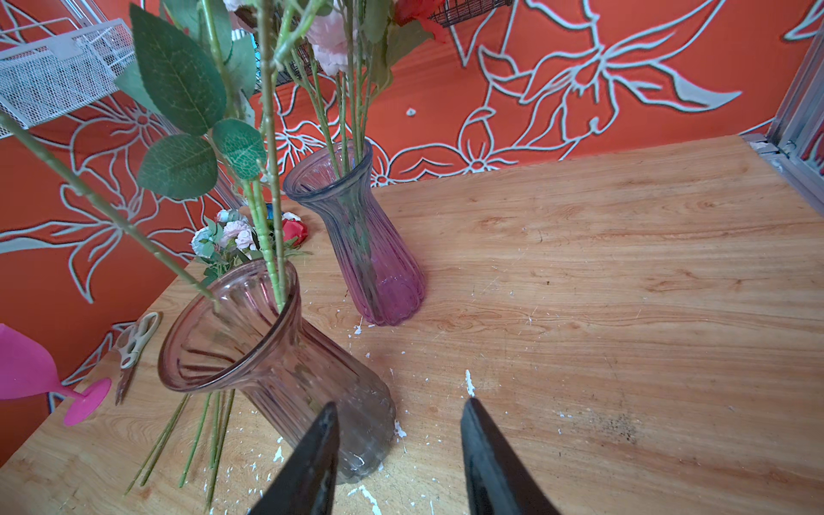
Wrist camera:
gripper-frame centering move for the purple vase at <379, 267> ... 3.3 cm to the left / 9.0 cm down.
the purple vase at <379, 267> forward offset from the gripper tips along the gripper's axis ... 25.2 cm.
